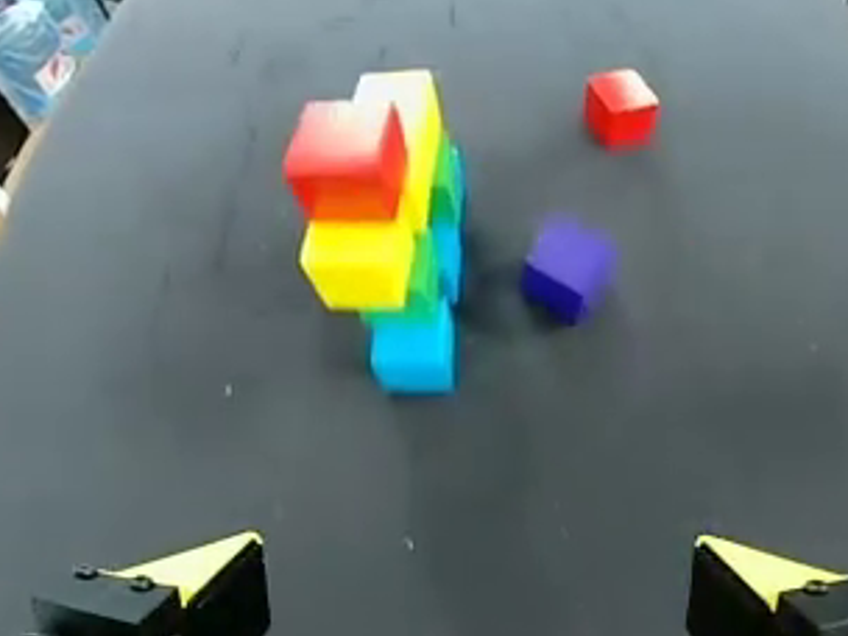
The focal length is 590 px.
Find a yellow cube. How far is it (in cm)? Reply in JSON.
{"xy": [352, 260], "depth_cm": 18.5}
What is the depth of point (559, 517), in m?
0.231
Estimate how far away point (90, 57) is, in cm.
41.3
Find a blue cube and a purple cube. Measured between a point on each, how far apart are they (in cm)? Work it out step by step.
Blue cube: pixel (408, 347), depth ≈ 23.6 cm
Purple cube: pixel (570, 263), depth ≈ 24.8 cm
Difference across the image ≈ 7.6 cm
Depth difference = 24.8 - 23.6 = 1.2 cm
Total distance = √(difference across the image² + depth difference²) = √(7.6² + 1.2²) = 7.7 cm
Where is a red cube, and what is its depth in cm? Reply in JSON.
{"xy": [620, 101], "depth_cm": 28.9}
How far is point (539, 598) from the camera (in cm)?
21.7
